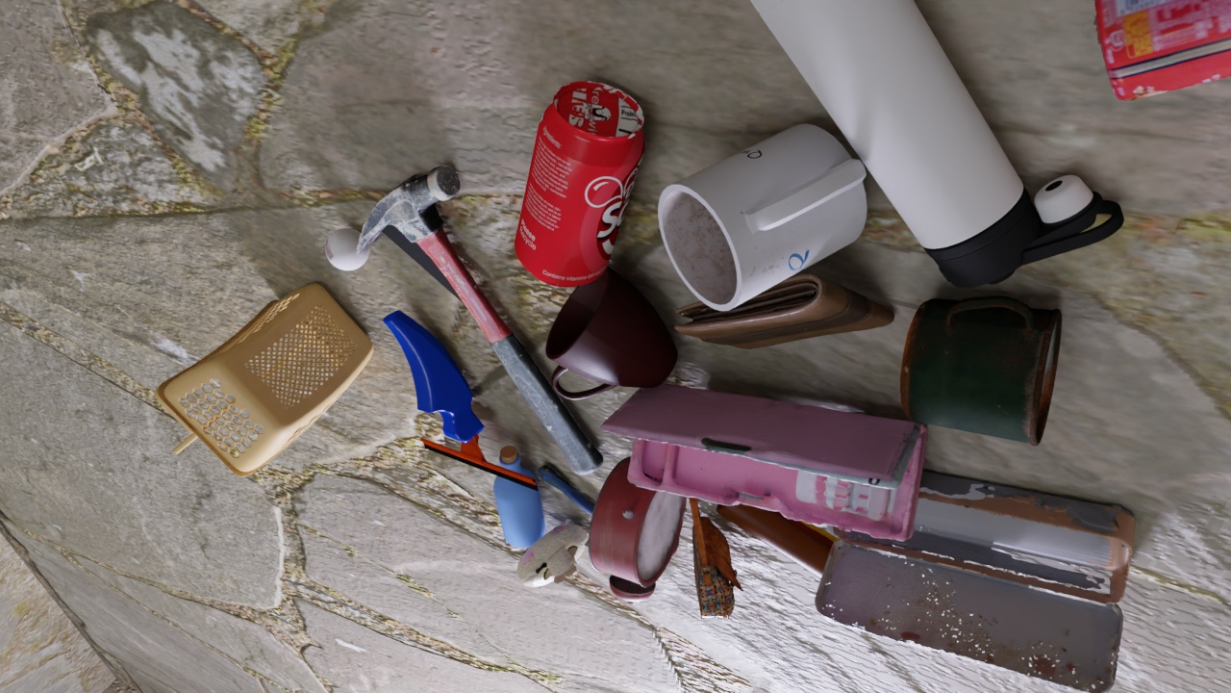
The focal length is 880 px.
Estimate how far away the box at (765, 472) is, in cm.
67.1
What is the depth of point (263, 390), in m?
0.86
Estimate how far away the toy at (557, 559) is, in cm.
95.3
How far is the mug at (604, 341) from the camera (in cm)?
71.5
